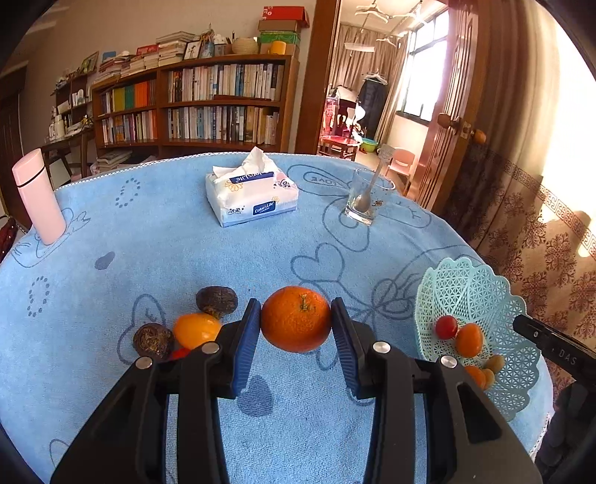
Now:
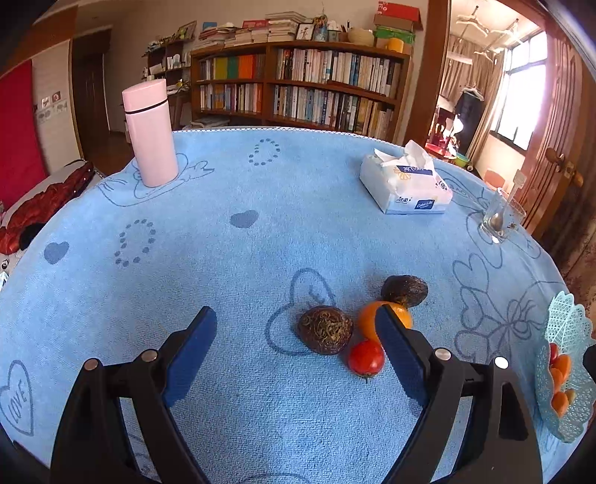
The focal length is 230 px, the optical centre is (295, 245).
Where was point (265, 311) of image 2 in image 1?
[116, 333]
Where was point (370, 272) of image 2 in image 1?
[196, 287]
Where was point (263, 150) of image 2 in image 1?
[127, 191]
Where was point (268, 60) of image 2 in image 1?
[159, 85]
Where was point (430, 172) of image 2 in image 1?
[271, 174]
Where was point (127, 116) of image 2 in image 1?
[19, 189]
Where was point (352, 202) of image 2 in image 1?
[193, 223]
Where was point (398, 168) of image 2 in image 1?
[230, 180]
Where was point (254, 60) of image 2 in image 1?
[148, 86]
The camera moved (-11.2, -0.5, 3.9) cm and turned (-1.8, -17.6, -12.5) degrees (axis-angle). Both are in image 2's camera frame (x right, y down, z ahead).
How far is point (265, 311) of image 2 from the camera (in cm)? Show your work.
Match in image 1: (116, 333)
Lens distortion: too large to triangulate
Depth ≈ 17.8 cm
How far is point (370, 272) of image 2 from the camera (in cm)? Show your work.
Match in image 1: (196, 287)
Lens distortion: too large to triangulate
Depth ≈ 21.5 cm
